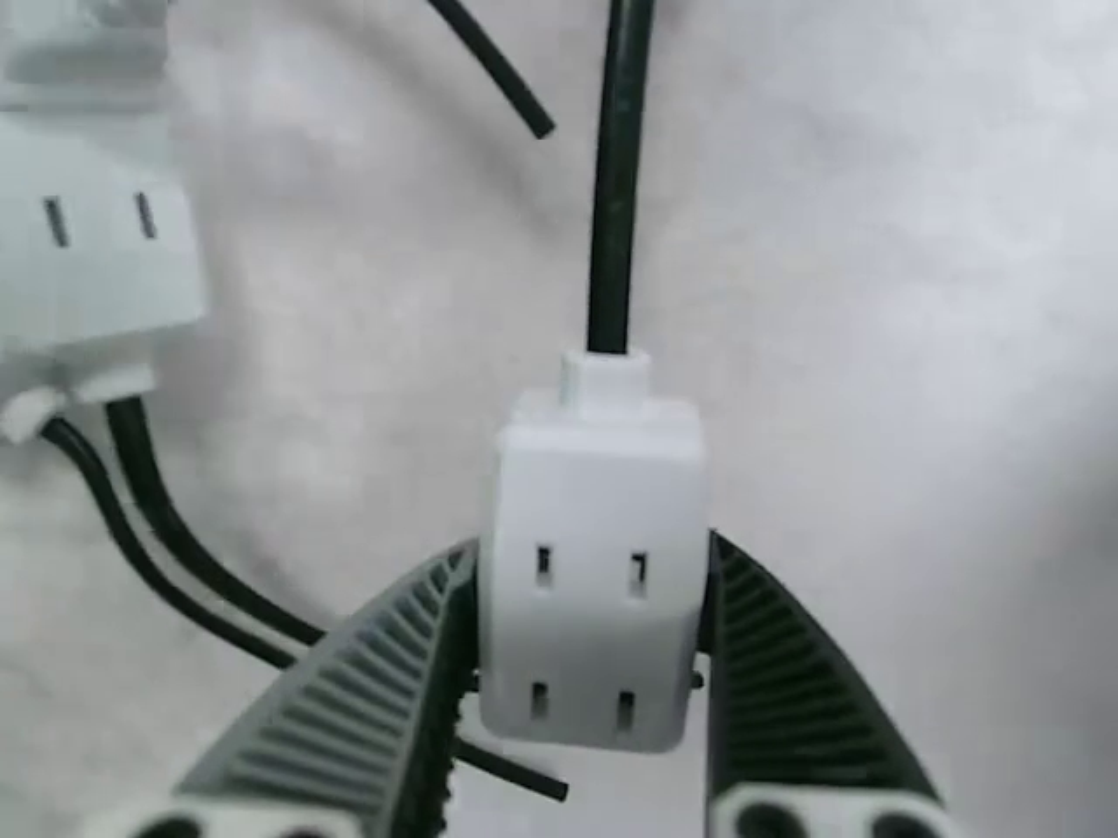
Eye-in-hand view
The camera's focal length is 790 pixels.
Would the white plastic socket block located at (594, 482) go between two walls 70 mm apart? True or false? True.
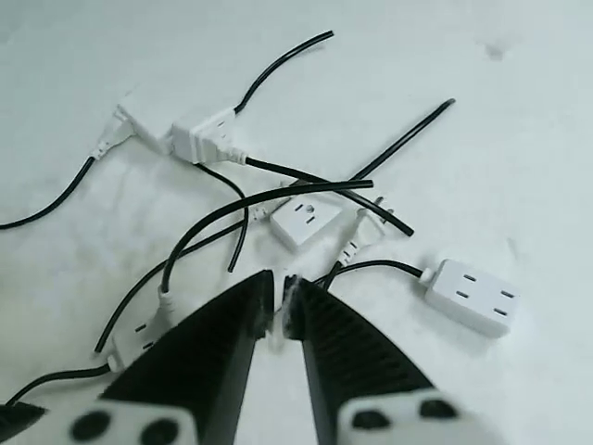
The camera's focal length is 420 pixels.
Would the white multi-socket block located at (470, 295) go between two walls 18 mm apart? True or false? False.
